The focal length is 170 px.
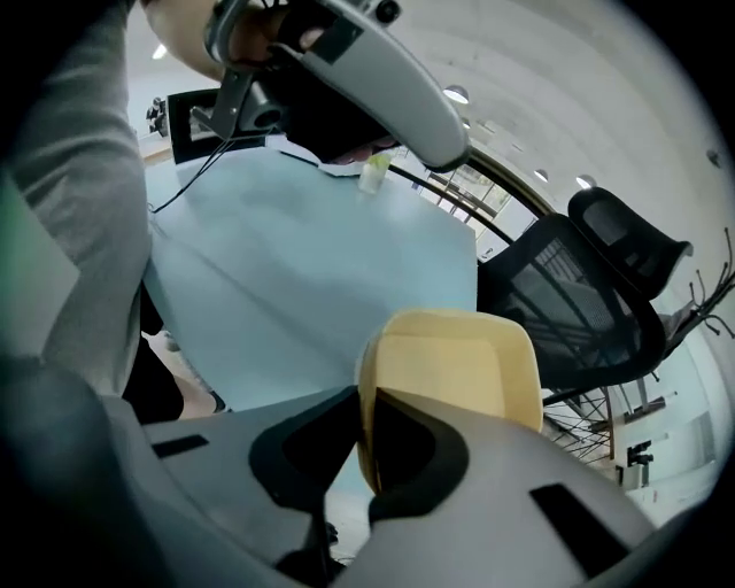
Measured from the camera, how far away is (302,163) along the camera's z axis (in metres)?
0.49

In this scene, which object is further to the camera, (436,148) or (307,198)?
(307,198)

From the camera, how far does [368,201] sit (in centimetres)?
42.7

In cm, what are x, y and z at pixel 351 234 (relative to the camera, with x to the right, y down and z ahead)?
(-2.8, -12.2, 32.4)

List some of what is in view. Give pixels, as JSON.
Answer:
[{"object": "container", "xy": [459, 369]}]

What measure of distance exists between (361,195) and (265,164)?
33.7cm

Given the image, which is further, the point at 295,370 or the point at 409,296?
the point at 409,296

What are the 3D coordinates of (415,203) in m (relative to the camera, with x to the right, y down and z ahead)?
(0.161, -0.312, 0.523)

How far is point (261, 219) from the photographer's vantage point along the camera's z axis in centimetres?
28.2

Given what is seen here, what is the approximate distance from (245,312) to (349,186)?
17.49 inches

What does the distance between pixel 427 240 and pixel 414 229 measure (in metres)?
0.05

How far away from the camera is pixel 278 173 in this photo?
1.321 feet

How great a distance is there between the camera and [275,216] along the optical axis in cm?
29.7

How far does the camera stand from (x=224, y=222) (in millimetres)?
252

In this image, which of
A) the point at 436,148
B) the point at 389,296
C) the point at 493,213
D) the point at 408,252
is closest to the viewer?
the point at 436,148

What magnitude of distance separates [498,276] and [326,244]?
19.90 inches

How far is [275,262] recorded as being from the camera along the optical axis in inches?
9.44

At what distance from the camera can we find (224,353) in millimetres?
156
